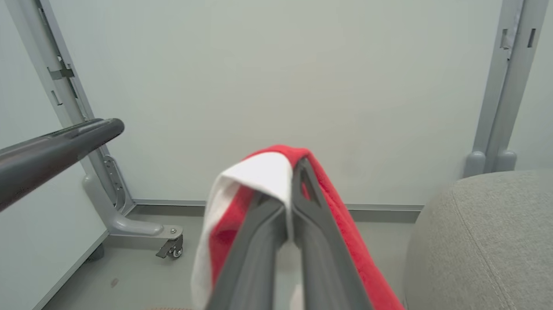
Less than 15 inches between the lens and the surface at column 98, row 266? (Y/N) N
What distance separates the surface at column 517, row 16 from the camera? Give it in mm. Approximately 488 millimeters.
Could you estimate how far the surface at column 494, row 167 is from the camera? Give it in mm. Somewhere near 628 millimeters.
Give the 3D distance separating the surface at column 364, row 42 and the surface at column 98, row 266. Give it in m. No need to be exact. roughly 0.88 meters
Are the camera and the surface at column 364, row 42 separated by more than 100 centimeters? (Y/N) N
